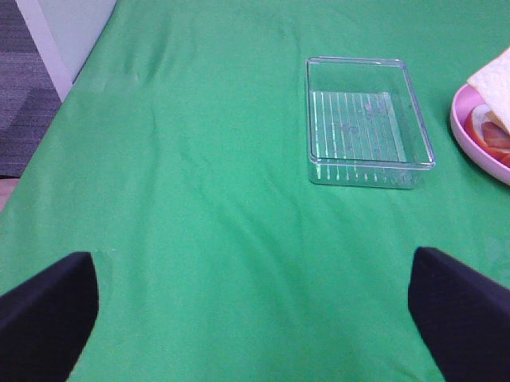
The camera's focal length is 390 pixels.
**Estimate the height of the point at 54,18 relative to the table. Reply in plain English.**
Its height is 8.7 centimetres.

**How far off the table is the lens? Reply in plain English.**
It's 36.0 centimetres up.

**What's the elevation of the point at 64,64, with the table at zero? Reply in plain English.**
Its height is 2.8 centimetres.

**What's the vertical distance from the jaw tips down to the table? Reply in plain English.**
I'd estimate 24.7 centimetres.

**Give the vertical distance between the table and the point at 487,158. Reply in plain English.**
Its height is 3.1 centimetres.

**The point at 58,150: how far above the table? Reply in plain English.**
Its height is 0.0 centimetres.

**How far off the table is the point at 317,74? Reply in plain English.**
Its height is 2.2 centimetres.

